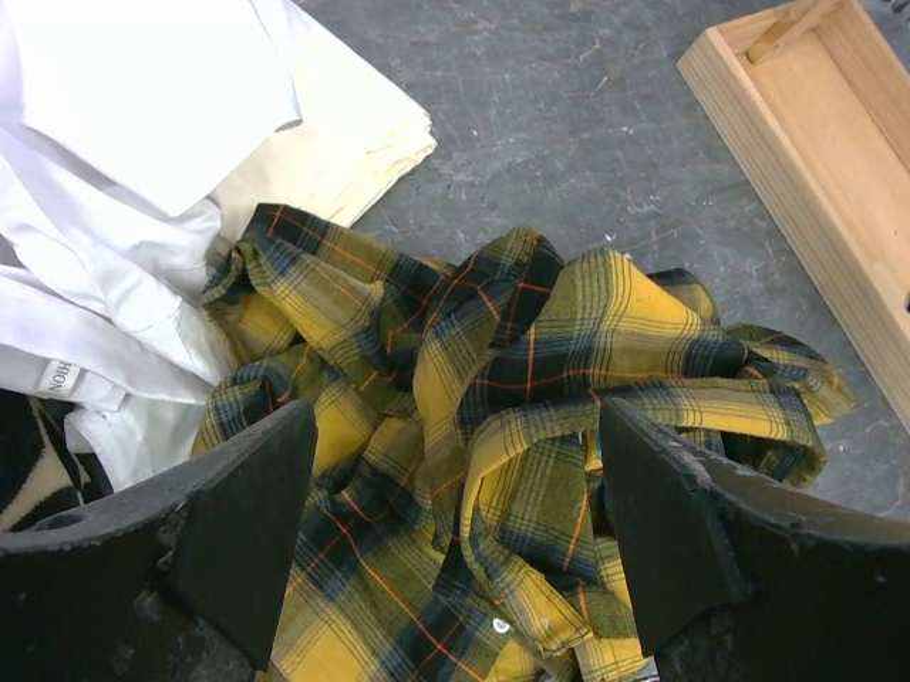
Question: With the gripper not moving, is it right or left that the small label @ (x=59, y=380) must go in the image to align with it?
1. left 2. right
Answer: 2. right

Question: Tell me if the plaid cloth @ (x=491, y=341) is on the right or left side of the gripper as shown in the photo.
1. left 2. right
Answer: 2. right

